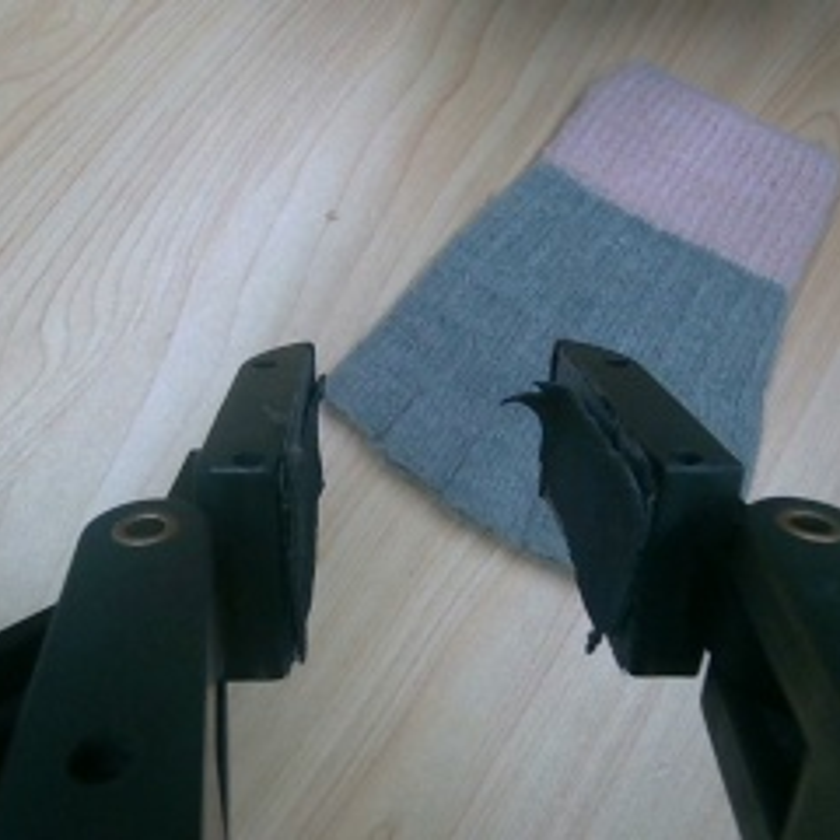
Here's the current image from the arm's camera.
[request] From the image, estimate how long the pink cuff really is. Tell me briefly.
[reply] The actual length of the pink cuff is close to 8.8 cm.
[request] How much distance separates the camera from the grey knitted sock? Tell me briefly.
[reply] In this image, the depth of the grey knitted sock is roughly 23.2 cm.
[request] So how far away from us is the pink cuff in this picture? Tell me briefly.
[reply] The camera sees the pink cuff at a depth of 24.3 cm.
